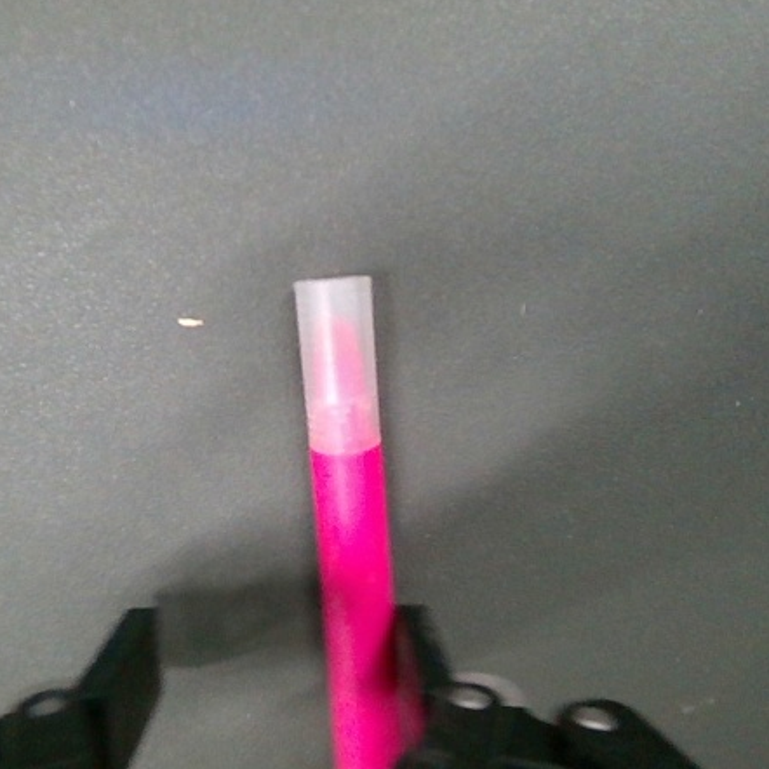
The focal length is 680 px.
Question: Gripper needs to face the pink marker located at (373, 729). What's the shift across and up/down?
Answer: right by 2.2 centimeters and down by 0.8 centimeters

